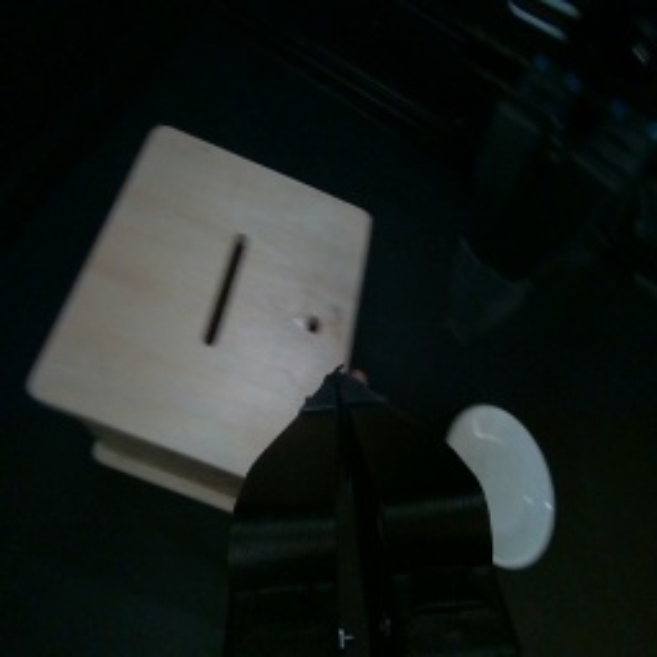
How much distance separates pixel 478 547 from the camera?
0.072 m

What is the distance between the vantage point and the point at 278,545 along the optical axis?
70mm

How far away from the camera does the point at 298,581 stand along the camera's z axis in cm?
7.0

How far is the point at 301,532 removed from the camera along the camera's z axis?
7.1 cm
